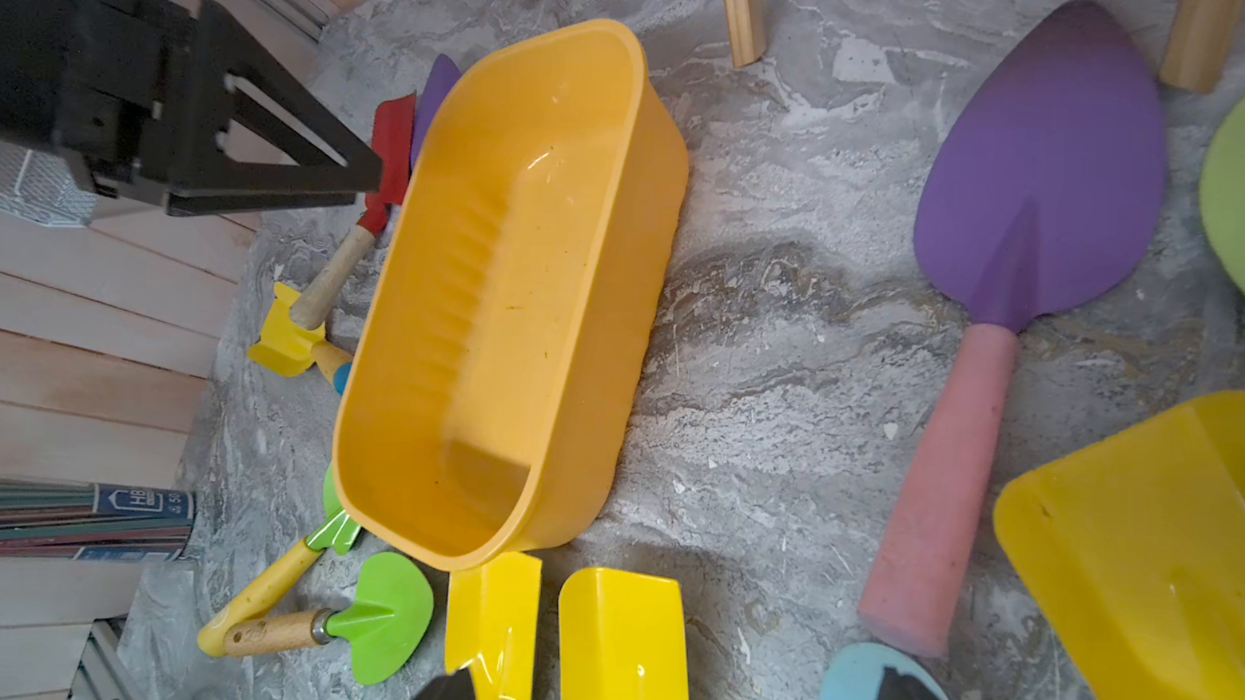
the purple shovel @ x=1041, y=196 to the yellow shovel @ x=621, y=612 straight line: 223 mm.
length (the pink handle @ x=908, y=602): 106 mm.
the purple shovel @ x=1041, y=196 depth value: 191 mm.
